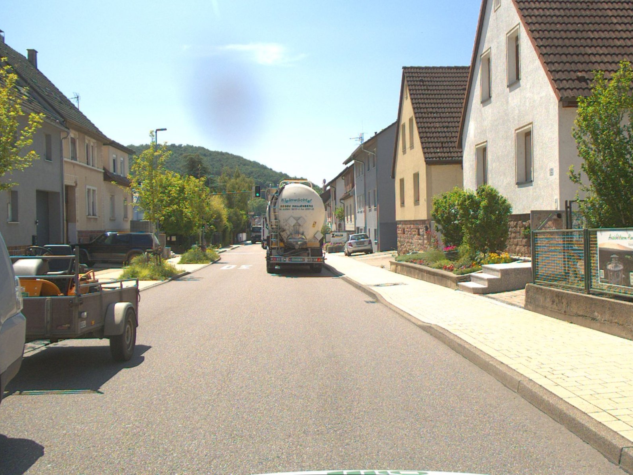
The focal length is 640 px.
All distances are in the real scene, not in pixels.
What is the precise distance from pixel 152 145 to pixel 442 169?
42.3ft

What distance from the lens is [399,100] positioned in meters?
34.4

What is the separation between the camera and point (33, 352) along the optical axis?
5.10m

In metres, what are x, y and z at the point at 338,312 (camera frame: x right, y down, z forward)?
(0.45, 1.46, 13.19)

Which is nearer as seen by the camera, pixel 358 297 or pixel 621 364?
pixel 621 364

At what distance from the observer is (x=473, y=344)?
325 inches

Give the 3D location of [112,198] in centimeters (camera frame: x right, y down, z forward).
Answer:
(-1384, -256, 4409)

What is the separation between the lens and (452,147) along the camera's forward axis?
29331 millimetres

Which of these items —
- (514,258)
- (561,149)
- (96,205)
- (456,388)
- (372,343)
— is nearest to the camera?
(456,388)

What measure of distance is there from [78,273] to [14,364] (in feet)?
13.1

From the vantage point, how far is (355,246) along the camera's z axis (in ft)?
143

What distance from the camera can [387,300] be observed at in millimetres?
15170

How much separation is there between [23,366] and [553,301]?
806cm

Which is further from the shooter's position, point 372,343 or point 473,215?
point 473,215

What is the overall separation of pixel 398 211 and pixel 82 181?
59.5 ft

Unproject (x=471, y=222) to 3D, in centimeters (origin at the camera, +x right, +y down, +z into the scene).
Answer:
(431, -40, 1757)

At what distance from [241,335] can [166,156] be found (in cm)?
1828

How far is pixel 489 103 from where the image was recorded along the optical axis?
20330mm

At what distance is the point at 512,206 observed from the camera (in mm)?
16640

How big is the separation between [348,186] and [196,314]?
164 ft

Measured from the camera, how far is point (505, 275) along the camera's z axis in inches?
558

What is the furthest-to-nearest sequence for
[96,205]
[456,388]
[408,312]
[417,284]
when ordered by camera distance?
[96,205]
[417,284]
[408,312]
[456,388]

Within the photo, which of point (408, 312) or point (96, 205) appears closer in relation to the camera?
point (408, 312)
